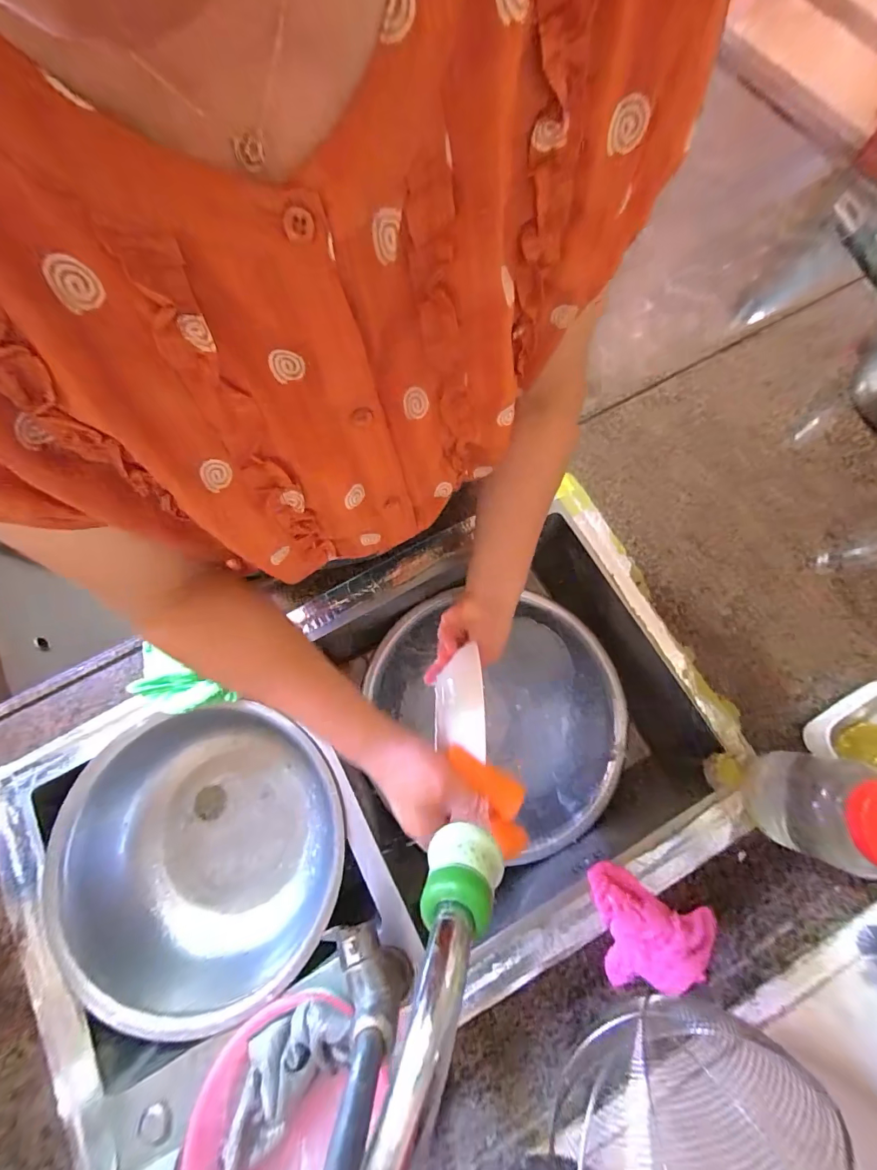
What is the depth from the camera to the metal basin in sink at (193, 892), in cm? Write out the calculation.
Edge pixels: (195, 708), (193, 1042)
Actual size across the line of sight ≈ 42.6 cm
Apparent size = √((195 - 193)² + (1042 - 708)²) = 334 px
Focal length ≈ 420 px
Distance from the camera = focal length · actual size / apparent size = 420 · 42.6 / 334 = 53.6 cm
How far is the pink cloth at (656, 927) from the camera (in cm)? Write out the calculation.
Edge pixels: (618, 865), (618, 989)
Actual size across the line of sight ≈ 12.7 cm
Apparent size = 989 - 865 = 124 px
Distance from the camera = focal length · actual size / apparent size = 420 · 12.7 / 124 = 43.0 cm
